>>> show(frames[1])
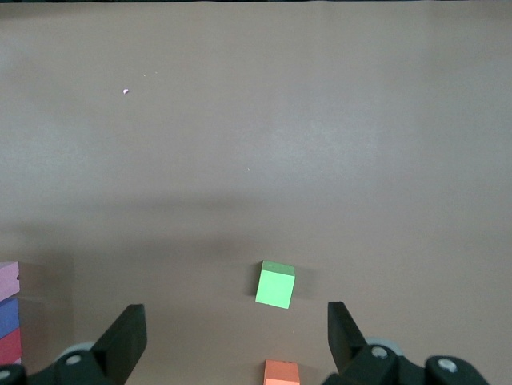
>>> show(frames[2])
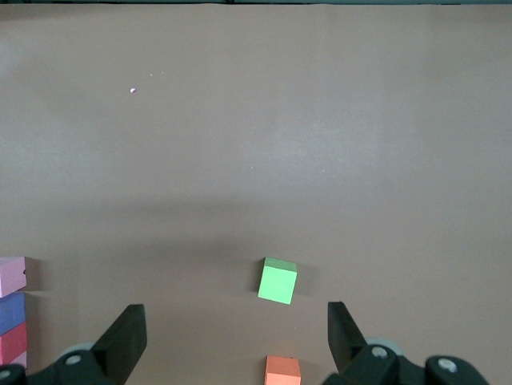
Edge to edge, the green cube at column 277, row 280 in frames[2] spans 6.1 cm.
